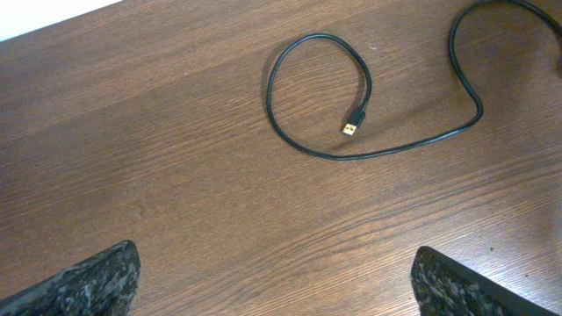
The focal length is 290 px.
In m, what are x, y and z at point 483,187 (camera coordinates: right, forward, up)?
(0.226, 0.316, -0.032)

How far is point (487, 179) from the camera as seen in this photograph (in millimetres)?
318

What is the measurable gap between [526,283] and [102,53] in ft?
1.859

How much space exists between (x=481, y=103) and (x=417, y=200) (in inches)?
5.71

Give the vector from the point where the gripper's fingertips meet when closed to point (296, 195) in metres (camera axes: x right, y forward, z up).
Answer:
(0.018, 0.228, -0.008)

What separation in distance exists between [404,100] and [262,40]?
0.634ft

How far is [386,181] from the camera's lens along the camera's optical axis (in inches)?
12.68

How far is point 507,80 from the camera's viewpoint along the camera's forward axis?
0.343 m

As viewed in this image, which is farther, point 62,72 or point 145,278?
point 62,72

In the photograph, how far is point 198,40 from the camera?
0.374 meters

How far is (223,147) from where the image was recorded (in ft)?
1.113

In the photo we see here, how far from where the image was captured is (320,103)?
347 millimetres

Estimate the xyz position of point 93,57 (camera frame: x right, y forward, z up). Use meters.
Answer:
(-0.250, 0.375, 0.135)

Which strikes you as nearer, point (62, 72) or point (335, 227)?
point (335, 227)

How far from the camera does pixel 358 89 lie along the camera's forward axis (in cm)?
34.9

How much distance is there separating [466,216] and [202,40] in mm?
382

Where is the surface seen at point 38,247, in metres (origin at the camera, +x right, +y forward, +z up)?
(-0.278, 0.322, -0.102)

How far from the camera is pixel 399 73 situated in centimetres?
35.1

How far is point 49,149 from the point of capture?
1.143ft

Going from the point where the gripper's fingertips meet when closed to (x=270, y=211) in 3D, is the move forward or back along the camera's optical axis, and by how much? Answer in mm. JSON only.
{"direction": "forward", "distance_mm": 225}

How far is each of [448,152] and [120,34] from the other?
0.443 metres

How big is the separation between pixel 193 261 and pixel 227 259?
0.038 metres

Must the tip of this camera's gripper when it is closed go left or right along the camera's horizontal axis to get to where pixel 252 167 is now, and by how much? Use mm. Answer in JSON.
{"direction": "left", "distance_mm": 33}

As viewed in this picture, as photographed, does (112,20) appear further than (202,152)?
Yes

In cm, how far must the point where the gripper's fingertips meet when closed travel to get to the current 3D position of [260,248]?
22.7
